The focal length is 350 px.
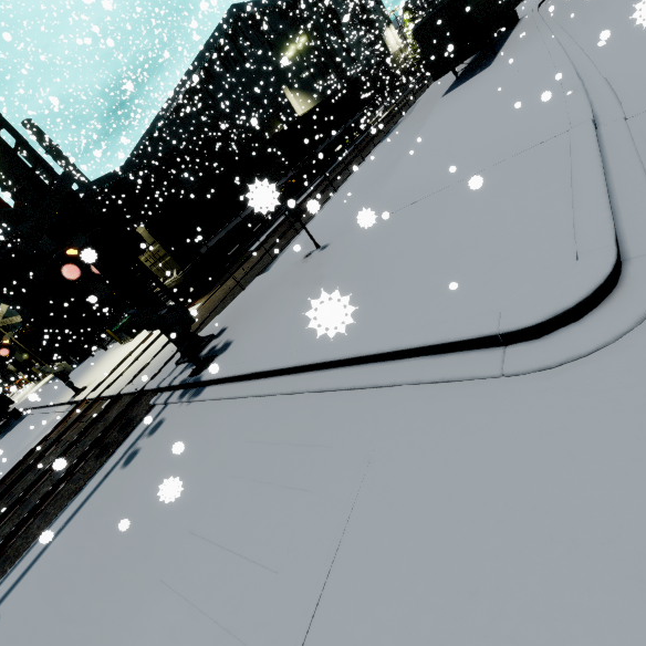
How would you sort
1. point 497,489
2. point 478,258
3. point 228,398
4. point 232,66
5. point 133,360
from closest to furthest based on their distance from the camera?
point 497,489
point 478,258
point 228,398
point 133,360
point 232,66

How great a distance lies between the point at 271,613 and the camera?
316cm

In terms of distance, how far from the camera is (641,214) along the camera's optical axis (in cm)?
421

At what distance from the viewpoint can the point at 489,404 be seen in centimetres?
351

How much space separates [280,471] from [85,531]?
15.4 ft

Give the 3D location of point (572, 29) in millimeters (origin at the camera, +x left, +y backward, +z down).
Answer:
(-10095, -14693, -11909)

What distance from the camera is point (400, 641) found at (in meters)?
2.47

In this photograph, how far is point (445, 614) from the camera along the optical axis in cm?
244

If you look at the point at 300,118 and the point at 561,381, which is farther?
the point at 300,118

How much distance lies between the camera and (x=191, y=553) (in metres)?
4.33

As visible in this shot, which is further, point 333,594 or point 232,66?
point 232,66

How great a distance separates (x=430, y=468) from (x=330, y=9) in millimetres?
61110

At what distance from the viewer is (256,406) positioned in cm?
624

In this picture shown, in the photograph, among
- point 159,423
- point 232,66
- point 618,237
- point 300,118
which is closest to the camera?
point 618,237

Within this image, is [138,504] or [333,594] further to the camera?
[138,504]

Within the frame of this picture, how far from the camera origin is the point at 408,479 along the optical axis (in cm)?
339

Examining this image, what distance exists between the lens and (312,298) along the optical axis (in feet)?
26.0

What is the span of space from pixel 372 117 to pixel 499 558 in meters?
44.6

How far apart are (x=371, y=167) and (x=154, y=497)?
1682 centimetres

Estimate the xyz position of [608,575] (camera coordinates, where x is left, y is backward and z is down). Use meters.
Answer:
(-1.70, -2.14, 1.51)

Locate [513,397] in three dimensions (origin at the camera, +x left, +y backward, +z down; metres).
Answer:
(-1.81, -3.41, 0.71)

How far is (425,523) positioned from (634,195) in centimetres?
471

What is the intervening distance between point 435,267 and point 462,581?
4.26 m
